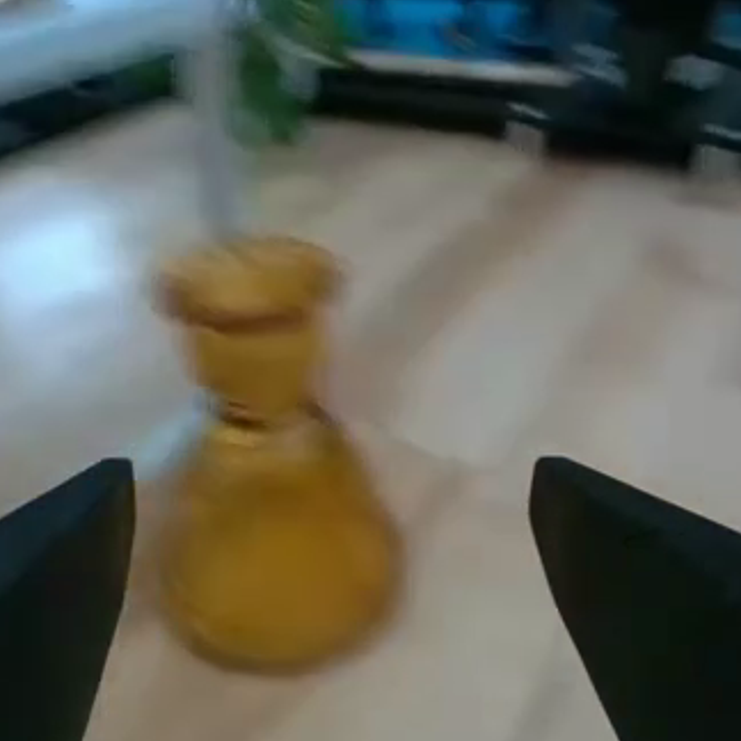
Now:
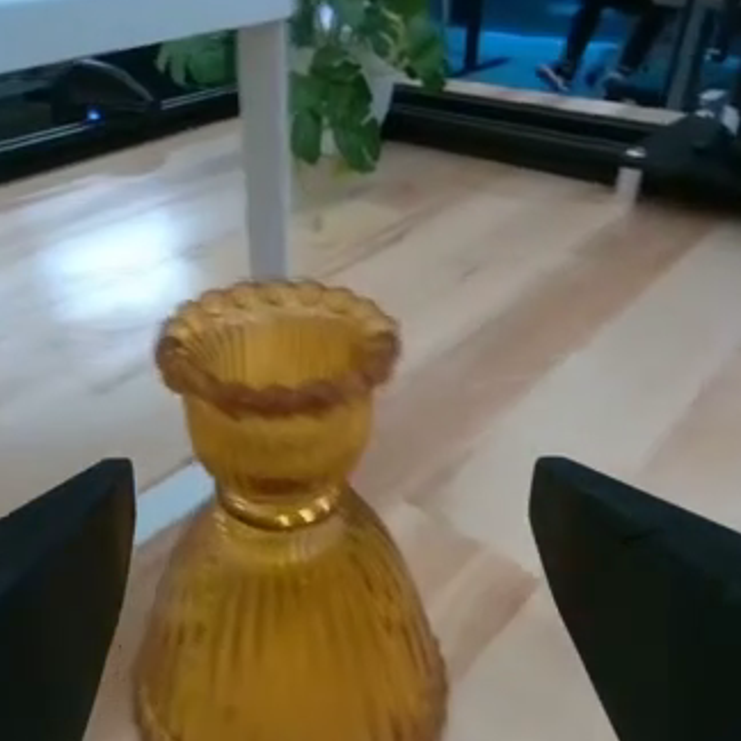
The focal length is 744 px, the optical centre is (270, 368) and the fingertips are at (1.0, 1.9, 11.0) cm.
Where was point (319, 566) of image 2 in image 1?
[297, 464]
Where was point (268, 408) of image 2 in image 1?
[255, 327]
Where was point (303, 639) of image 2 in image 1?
[291, 521]
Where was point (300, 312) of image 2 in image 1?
[272, 259]
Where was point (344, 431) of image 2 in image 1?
[312, 346]
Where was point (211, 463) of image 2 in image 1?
[212, 382]
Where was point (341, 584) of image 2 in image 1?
[316, 479]
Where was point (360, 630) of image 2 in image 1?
[332, 515]
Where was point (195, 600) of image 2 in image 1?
[204, 499]
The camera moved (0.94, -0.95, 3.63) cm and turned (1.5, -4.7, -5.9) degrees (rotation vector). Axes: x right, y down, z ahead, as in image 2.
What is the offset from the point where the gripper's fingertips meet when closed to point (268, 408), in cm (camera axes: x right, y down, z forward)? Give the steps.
Same point in image 1: (255, 327)
Lens distortion: small
Without the rotation = (255, 327) rotated by (-1.5, 4.7, 5.9) degrees = (319, 348)
Shift in y = 348 − 408 = -60 px
Pixels from centre = 348 − 368 = -20 px
Depth = (focal length × move down − pixels from centre × move ahead) ÷ shift = (744 × (-0.95) − (-20) × 3.63) ÷ (-60) = (-706.8 − (-72.6)) ÷ (-60) = -634.2 ÷ (-60) = 10.6 cm
Right of the camera = (x − centre x) × depth ÷ focal length = (268 − 270) × 10.6 ÷ 744 = 0.0 cm
Down from the camera = (y − centre y) × depth ÷ focal length = (408 − 368) × 10.6 ÷ 744 = 0.6 cm
Offset = (right, down, depth) − fingertips = (0.0, 0.6, 10.6) − (1.0, 1.9, 11.0) = (-1.0, -1.3, -0.4) cm
Between the fingers? maybe
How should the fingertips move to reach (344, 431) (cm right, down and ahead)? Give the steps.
Same point in image 1: (312, 346)
Lens distortion: small
Without the rotation = (312, 346) rotated by (-1.5, 4.7, 5.9) degrees = (375, 373)
Shift in y = 373 − 431 = -58 px
Pixels from centre = 373 − 368 = 5 px
Depth = (focal length × move down − pixels from centre × move ahead) ÷ shift = (744 × (-0.95) − 5 × 3.63) ÷ (-58) = (-706.8 − 18.15) ÷ (-58) = -724.95 ÷ (-58) = 12.5 cm
Right of the camera = (x − centre x) × depth ÷ focal length = (344 − 270) × 12.5 ÷ 744 = 1.2 cm
Down from the camera = (y − centre y) × depth ÷ focal length = (431 − 368) × 12.5 ÷ 744 = 1.1 cm
Offset = (right, down, depth) − fingertips = (1.2, 1.1, 12.5) − (1.0, 1.9, 11.0) = (0.2, -0.8, 1.5) cm
Between the fingers? no
